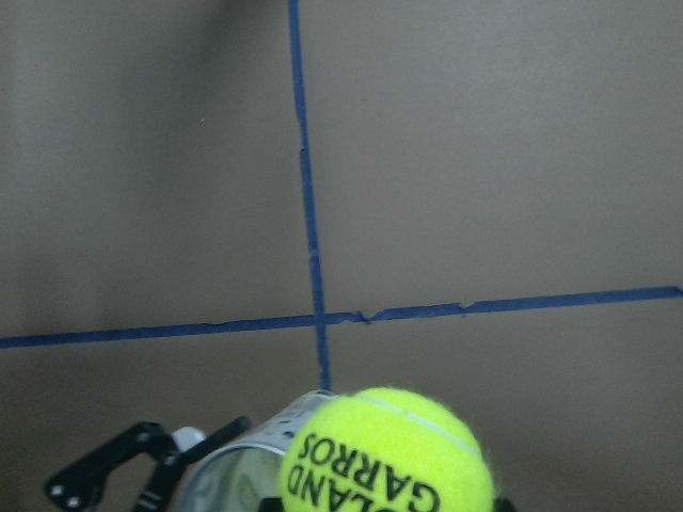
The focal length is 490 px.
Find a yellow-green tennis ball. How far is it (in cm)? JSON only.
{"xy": [382, 448], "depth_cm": 14.6}
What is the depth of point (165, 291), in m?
0.468
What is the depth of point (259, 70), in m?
0.481
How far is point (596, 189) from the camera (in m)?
0.432
